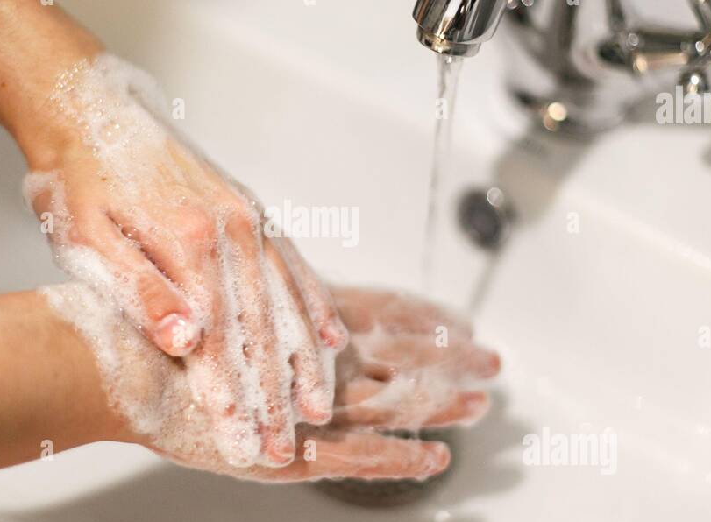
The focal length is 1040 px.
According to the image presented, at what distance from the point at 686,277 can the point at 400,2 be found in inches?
12.2

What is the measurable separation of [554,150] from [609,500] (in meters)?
0.25

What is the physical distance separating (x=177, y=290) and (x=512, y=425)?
32cm

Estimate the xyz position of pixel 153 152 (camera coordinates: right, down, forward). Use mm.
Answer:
(-122, -65, 624)

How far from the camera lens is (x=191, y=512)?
709mm

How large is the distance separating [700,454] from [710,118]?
24 cm

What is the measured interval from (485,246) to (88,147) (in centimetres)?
32

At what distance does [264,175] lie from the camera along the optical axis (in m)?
0.88

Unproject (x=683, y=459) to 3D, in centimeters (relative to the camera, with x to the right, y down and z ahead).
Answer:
(24, 14, 76)

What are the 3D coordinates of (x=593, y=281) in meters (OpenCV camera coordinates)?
(0.17, 0.01, 0.76)

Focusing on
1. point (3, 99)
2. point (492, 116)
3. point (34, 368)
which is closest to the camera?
point (34, 368)

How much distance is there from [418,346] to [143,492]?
8.5 inches

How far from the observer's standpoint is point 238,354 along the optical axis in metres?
0.58

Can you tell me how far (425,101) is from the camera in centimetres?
77

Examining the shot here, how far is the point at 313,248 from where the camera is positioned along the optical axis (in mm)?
867

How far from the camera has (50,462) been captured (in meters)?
0.73

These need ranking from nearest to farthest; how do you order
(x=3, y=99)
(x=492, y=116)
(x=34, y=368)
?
(x=34, y=368), (x=3, y=99), (x=492, y=116)

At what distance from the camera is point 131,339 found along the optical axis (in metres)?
0.57

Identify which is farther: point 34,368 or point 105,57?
point 105,57

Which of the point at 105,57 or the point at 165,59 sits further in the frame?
the point at 165,59

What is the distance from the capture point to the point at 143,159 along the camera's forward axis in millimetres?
619

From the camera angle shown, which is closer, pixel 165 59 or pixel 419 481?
pixel 419 481

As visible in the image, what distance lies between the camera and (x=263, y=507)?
72cm
